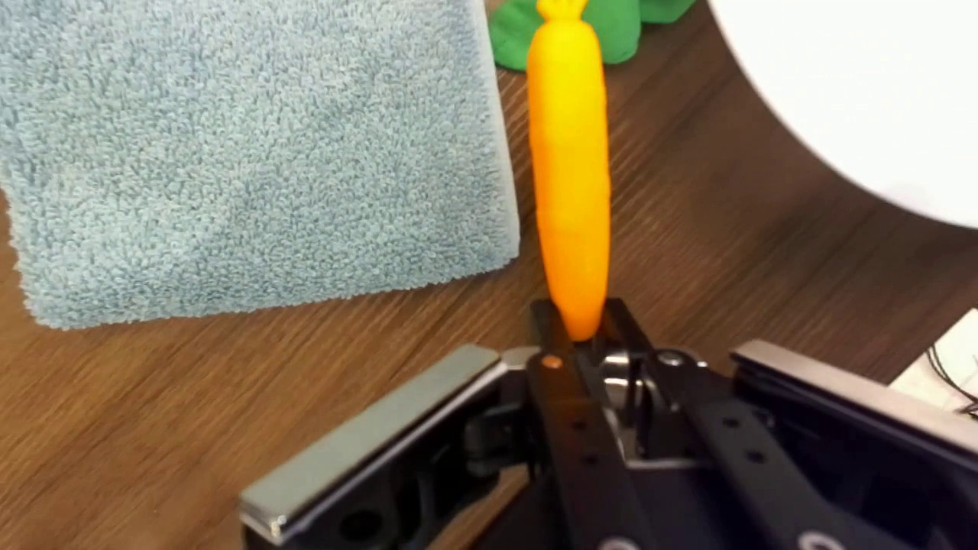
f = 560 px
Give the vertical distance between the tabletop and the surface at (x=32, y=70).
It's 2.4cm up.
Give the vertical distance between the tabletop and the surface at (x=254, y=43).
Its height is 2.0cm.
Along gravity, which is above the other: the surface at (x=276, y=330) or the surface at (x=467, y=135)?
The surface at (x=467, y=135) is higher.
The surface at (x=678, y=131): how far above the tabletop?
Its height is 0.0cm.
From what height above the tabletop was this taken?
The camera is at 21.9cm.
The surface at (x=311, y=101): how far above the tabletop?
It's 1.8cm up.
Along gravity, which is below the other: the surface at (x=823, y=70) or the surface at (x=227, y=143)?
It's the surface at (x=227, y=143).
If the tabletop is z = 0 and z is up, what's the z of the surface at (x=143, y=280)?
Its height is 2.5cm.
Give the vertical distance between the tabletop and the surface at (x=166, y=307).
Its height is 1.8cm.
